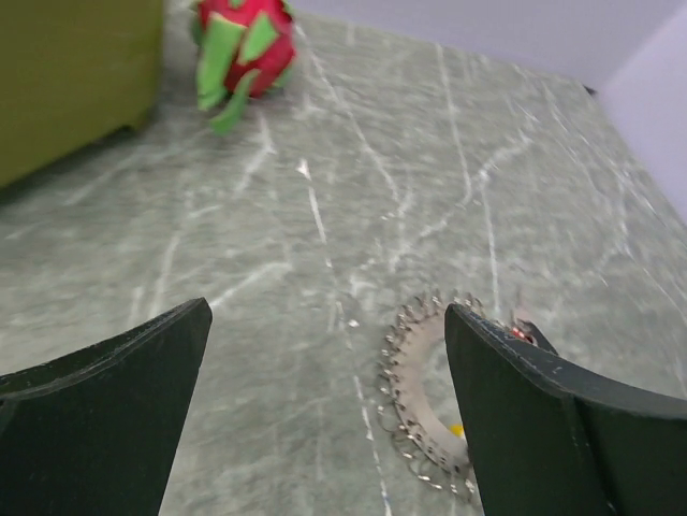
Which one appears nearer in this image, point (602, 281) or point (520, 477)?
point (520, 477)

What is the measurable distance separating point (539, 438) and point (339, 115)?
1.440 feet

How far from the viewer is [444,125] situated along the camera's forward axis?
21.01 inches

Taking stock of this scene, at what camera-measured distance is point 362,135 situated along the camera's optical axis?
0.464 metres

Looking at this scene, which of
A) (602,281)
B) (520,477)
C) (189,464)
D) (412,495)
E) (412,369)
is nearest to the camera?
(520,477)

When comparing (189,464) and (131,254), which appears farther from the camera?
(131,254)

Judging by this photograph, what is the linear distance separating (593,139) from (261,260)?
0.607 metres

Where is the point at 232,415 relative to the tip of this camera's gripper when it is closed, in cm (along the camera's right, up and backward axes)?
(-6.4, -8.1, -11.8)

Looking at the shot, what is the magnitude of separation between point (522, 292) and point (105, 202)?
1.257ft

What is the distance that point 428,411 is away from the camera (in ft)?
1.038

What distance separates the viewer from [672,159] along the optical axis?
686 mm

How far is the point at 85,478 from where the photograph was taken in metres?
0.079

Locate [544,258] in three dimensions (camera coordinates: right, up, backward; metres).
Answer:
(0.225, 0.002, -0.464)

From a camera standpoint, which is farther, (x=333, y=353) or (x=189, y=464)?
(x=333, y=353)

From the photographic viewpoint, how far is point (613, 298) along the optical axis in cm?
47.1

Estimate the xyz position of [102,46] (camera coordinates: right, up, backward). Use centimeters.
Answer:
(-14.8, 13.2, -25.6)

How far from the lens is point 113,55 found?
269 mm

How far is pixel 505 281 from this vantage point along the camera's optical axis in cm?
42.2

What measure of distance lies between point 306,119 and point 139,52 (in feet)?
0.620

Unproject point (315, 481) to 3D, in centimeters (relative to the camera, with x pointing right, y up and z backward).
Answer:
(-1.7, -13.9, -26.4)

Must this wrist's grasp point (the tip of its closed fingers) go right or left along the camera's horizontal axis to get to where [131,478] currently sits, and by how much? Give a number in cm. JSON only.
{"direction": "left", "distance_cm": 4.3}

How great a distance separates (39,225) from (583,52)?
83.3 centimetres

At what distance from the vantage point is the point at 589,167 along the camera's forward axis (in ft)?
2.016

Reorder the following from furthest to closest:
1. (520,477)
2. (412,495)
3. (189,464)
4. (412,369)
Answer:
(412,369) → (412,495) → (189,464) → (520,477)

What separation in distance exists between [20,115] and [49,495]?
0.254m

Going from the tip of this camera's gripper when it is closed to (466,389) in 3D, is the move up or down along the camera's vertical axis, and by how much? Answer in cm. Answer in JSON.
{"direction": "down", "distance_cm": 2.0}

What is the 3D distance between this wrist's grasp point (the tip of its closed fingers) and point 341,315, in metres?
0.187
